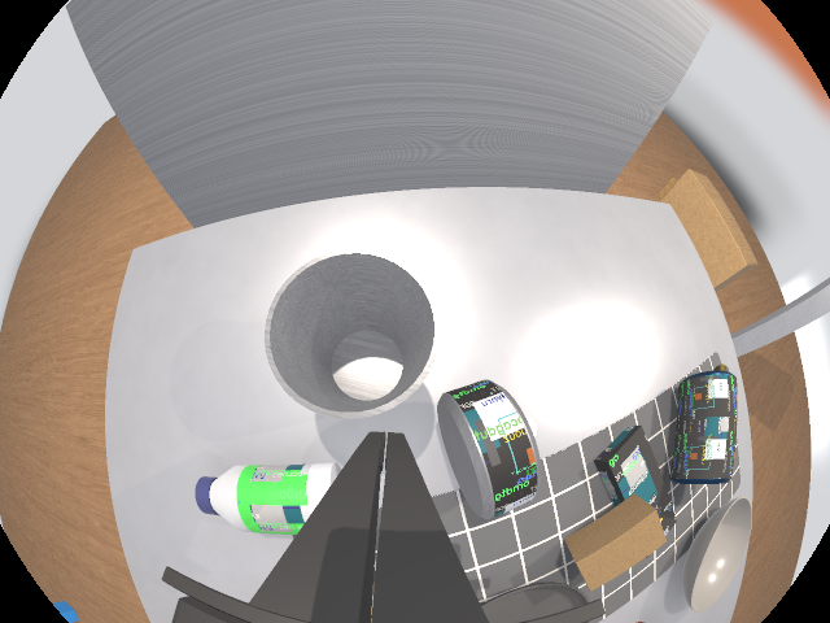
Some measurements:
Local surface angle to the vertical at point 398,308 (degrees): 8
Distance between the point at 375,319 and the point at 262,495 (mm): 146
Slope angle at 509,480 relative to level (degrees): 18
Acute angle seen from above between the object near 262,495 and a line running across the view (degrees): 10
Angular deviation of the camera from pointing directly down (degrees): 23
